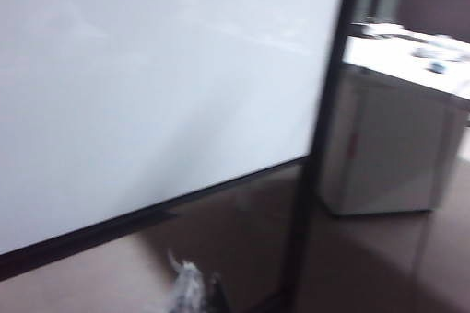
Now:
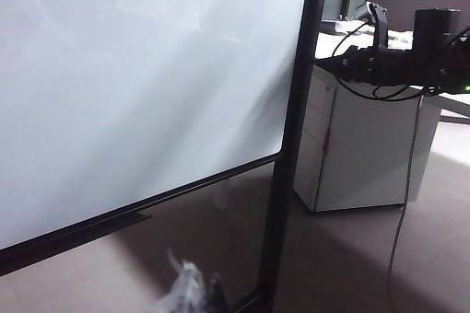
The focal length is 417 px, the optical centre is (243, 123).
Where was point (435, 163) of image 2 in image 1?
[464, 169]
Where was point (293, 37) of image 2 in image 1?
[324, 38]
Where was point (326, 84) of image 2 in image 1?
[353, 87]
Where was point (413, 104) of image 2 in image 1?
[442, 109]
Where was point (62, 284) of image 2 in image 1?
[86, 279]
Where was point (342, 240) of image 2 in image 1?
[366, 246]
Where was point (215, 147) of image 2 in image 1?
[243, 150]
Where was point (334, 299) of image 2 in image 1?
[358, 306]
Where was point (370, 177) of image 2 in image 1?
[396, 182]
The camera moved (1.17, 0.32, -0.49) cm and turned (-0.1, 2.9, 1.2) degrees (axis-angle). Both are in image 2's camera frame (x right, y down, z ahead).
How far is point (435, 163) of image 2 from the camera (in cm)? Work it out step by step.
Same point in image 1: (464, 169)
Lens distortion: small
Corrected for the turn = (464, 169) rotated by (0.1, -2.9, -1.2) degrees = (438, 163)
Disparity in x = 438 − 435 = 3 px, too small to triangulate
Depth ≈ 237.9 cm
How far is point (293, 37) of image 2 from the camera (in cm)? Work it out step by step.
Same point in image 1: (324, 38)
Lens distortion: small
Corrected for the turn = (324, 38) rotated by (0.1, -2.9, -1.2) degrees = (301, 37)
Disparity in x = 301 − 293 = 8 px, too small to triangulate
Depth ≈ 68.8 cm
